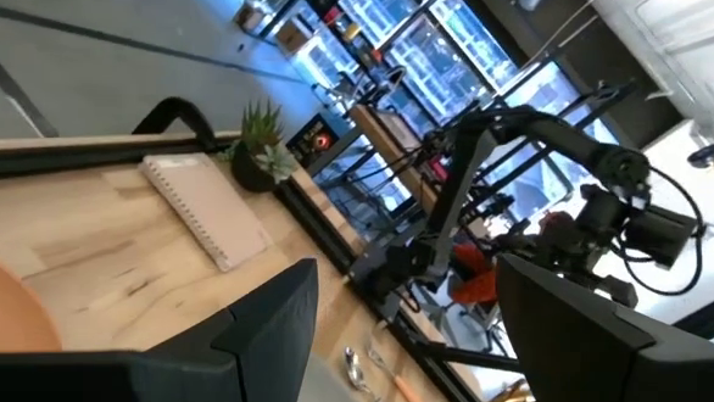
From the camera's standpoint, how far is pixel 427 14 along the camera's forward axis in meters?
4.13

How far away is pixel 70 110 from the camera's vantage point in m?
1.71

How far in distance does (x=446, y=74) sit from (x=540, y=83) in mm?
1031

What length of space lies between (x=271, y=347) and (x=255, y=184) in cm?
61.4

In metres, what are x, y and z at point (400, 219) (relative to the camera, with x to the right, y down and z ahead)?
(0.355, 0.154, 3.218)

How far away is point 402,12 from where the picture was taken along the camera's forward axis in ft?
13.67

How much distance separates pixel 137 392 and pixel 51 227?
42.5 centimetres

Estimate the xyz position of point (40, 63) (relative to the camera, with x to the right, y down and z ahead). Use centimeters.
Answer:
(-137.9, -59.8, 175.7)

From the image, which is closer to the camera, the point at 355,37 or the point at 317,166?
the point at 317,166

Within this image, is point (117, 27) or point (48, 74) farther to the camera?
point (117, 27)

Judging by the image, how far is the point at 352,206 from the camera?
9.745ft

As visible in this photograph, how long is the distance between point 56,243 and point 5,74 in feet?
5.62

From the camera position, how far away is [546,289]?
0.08 metres

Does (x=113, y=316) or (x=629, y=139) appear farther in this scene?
(x=629, y=139)

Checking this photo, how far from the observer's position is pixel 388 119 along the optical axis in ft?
7.49

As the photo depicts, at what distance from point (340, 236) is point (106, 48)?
215.8 cm

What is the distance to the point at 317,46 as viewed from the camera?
14.587ft

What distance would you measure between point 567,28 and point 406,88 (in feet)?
5.82

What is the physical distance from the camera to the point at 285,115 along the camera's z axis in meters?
3.64

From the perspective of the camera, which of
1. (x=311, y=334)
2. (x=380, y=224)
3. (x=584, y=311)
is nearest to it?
(x=584, y=311)

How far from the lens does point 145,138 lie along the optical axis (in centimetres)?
53.5

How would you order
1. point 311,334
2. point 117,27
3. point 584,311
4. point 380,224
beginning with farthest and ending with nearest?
point 380,224
point 117,27
point 311,334
point 584,311

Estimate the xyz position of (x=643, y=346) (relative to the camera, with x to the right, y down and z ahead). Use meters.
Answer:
(0.043, 0.022, 0.057)
